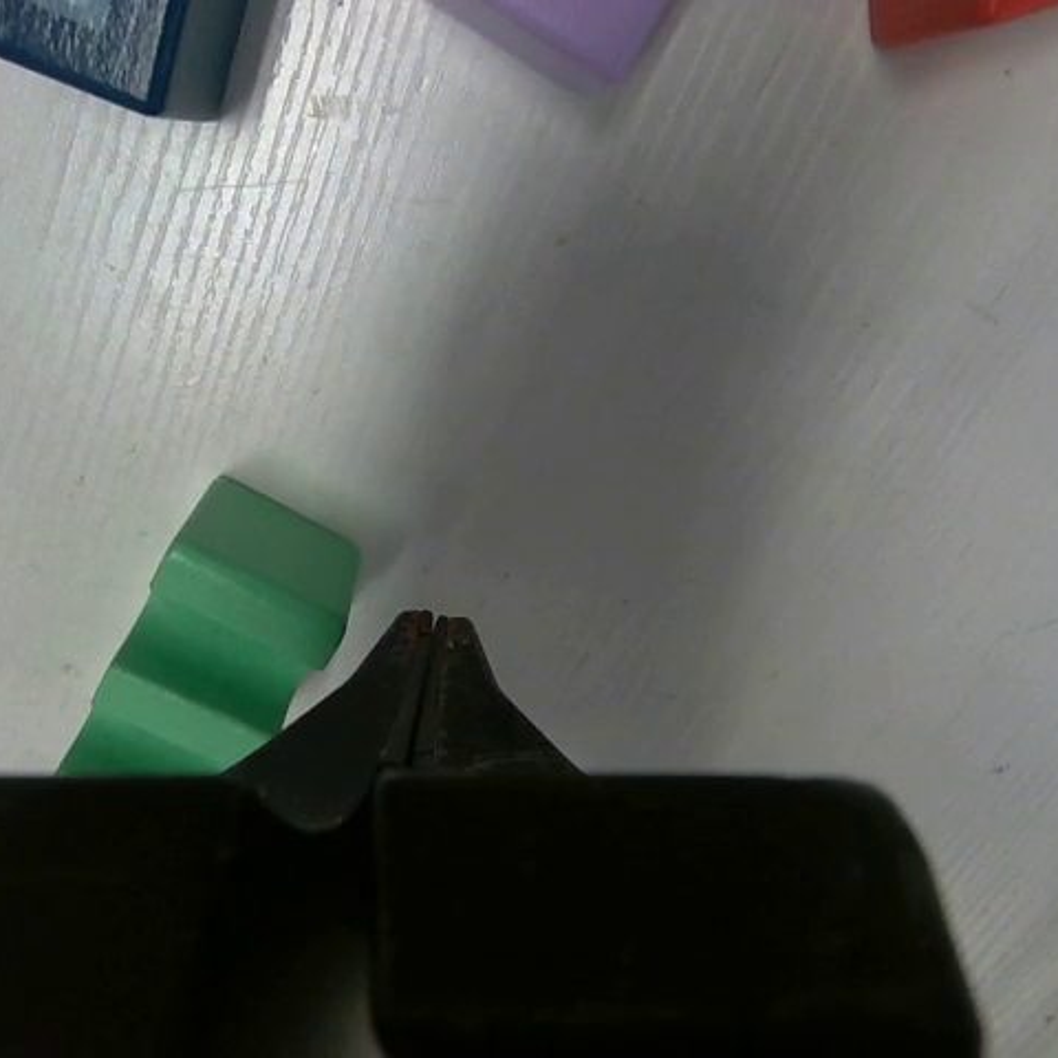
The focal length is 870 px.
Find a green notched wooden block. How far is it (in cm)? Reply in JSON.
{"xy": [254, 583], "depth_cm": 13.3}
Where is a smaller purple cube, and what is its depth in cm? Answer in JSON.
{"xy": [602, 34], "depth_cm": 10.3}
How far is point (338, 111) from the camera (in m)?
0.13
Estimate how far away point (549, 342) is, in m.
0.15
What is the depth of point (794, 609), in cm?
17.0
